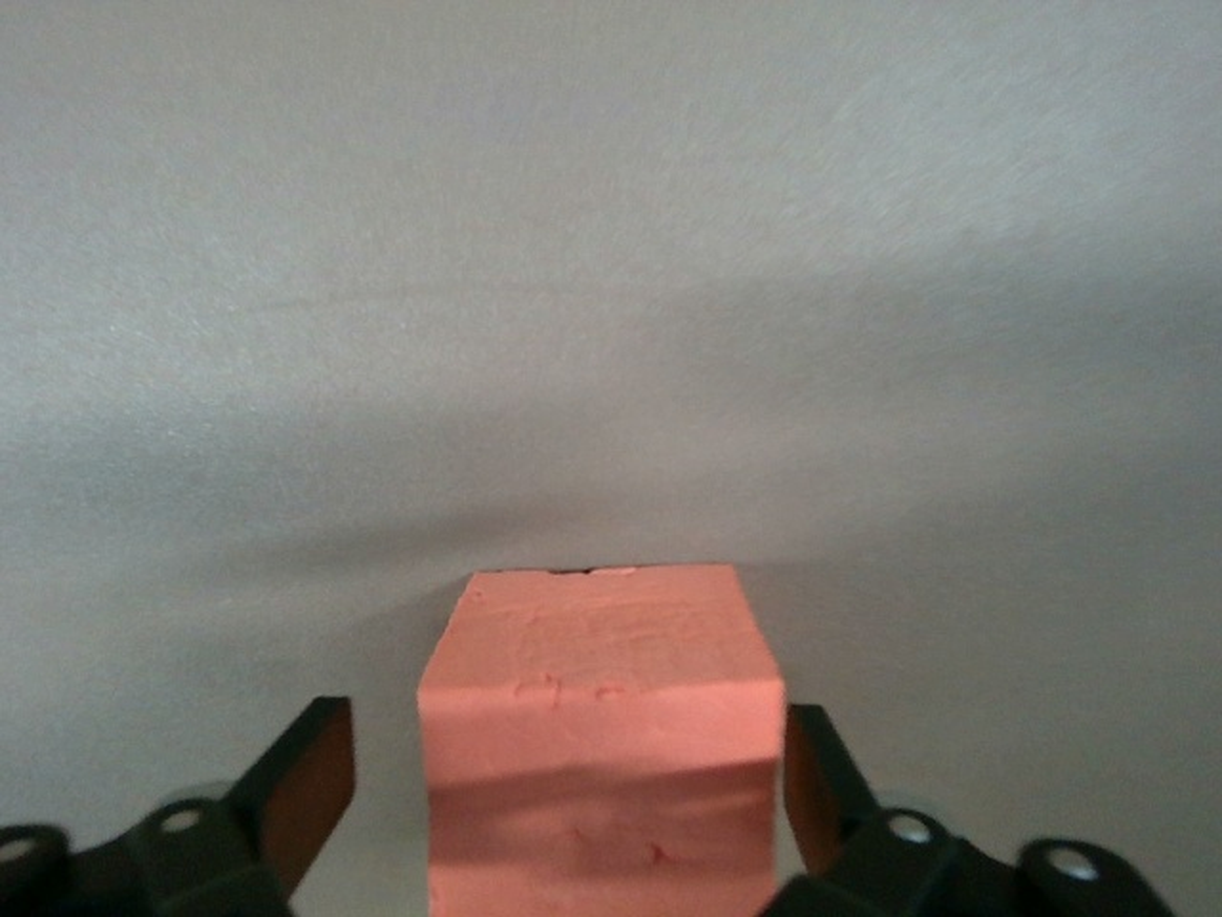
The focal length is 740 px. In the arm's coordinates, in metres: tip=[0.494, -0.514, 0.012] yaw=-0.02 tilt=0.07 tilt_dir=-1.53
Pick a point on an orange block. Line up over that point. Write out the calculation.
Orange block: at (602, 746)
Spot straight below the gripper: (570, 746)
Gap right in the image ≈ 0.007 m
Gap up in the image ≈ 0.025 m
Image right, in the arm's axes = (cos(yaw), sin(yaw)) = (cos(-0.02), sin(-0.02)) = (1.000, -0.020)
Image up, in the arm's axes = (-sin(yaw), cos(yaw)) = (0.020, 1.000)
Move = gap right · image right + gap up · image up = 0.007 · (1.000, -0.020) + 0.025 · (0.020, 1.000) = (0.007, 0.025) m
Goal = tip + move = (0.494, -0.514) + (0.007, 0.025) = (0.501, -0.489) m
Distance to move = √(0.007² + 0.025²) = 0.026 m
Lined up to begin with (within 0.02 m)? 0.026 ≥ 0.02, so no
